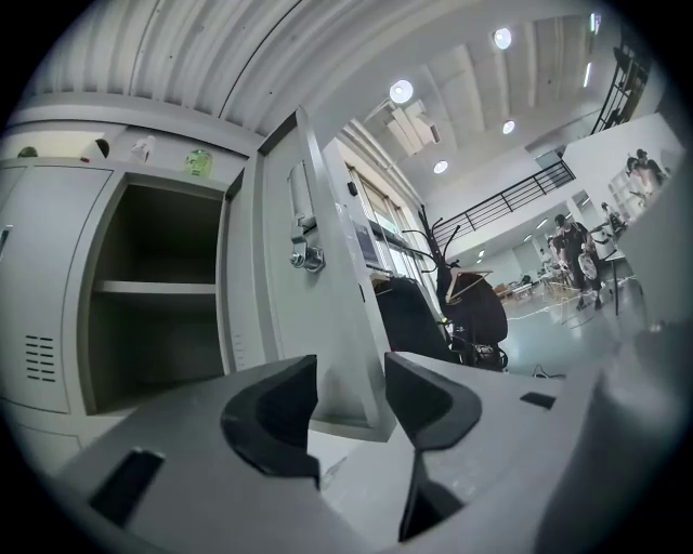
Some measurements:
* **the surface at <236, 294> depth from viewpoint:** 0.7 ft
* **the surface at <343, 284> / the surface at <432, 219> distance:** 21.2 ft
* **foreground pick, the surface at <343, 284> vs the surface at <432, 219>:** The surface at <343, 284>
* **dist the surface at <449, 183> to the surface at <321, 205>:** 22.2 ft
* **depth at the surface at <466, 247>:** 15.1 ft
* **measured depth of the surface at <321, 205>:** 0.4 ft
